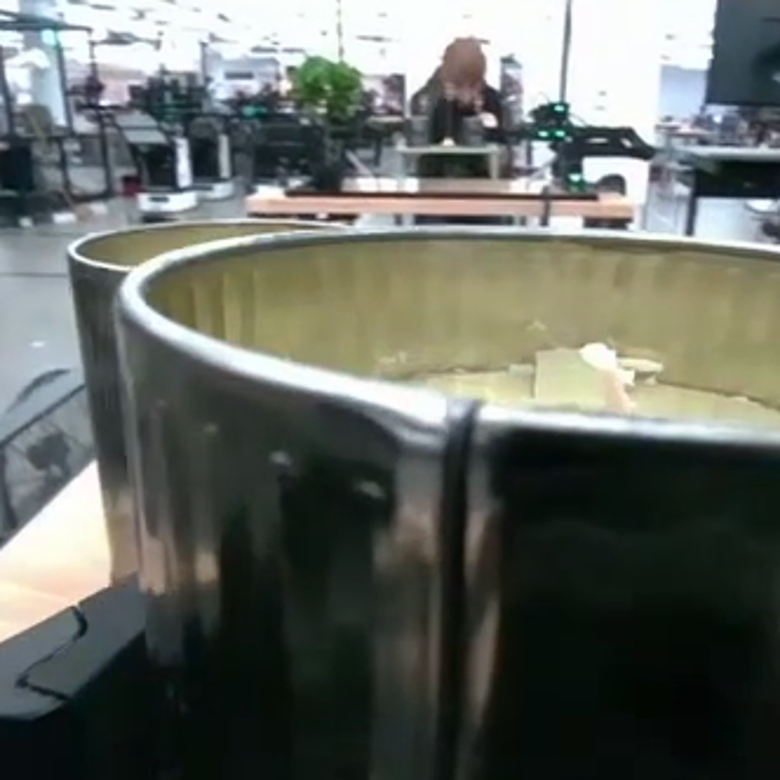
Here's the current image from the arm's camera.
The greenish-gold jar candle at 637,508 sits 0.066 m from the gripper's fingertips.
